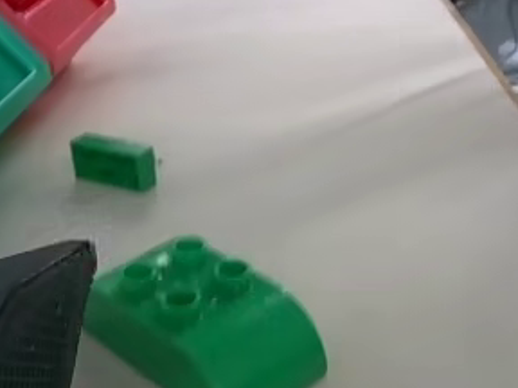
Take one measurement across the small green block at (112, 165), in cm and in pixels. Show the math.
Actual span: about 1.7 cm
Opposite edges: (108, 184), (118, 141)
Apparent span = sqrt((118 - 108)^2 + (184 - 141)^2) = 44 px
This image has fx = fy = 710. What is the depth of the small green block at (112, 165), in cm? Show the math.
Depth = focal length * actual span / apparent span = 710 * 1.7 / 44 = 27.4 cm
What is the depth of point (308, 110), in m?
0.32
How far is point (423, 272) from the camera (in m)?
0.21
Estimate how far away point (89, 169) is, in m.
0.27
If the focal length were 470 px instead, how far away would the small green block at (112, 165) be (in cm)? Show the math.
Depth = focal length * actual span / apparent span = 470 * 1.7 / 44 = 18.2 cm
